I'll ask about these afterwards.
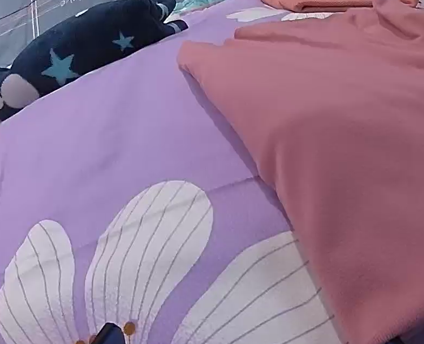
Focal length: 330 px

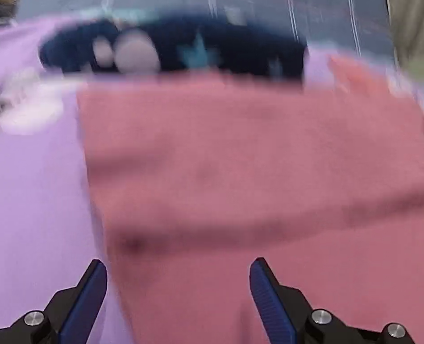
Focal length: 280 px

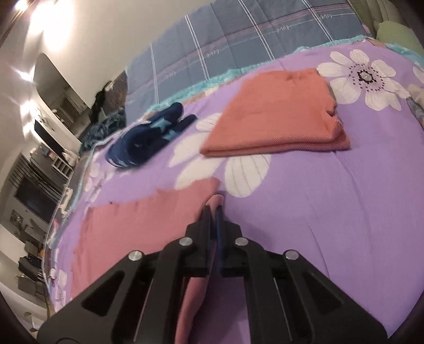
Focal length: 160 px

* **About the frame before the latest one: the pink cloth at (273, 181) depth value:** 19.2 centimeters
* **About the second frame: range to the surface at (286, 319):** 7.6 centimeters
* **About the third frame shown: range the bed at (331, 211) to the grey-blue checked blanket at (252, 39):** 77.0 centimeters
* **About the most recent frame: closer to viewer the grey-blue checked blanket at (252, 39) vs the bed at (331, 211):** the bed
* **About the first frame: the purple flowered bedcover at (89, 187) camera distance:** 20.5 centimeters
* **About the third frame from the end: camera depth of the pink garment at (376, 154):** 12.9 centimeters
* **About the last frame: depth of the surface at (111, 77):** 111.3 centimeters
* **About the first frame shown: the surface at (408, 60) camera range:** 19.6 centimeters
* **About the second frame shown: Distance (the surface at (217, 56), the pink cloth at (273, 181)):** 19.2 centimeters
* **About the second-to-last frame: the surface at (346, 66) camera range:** 52.7 centimeters
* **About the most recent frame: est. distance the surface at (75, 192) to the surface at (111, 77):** 106.3 centimeters
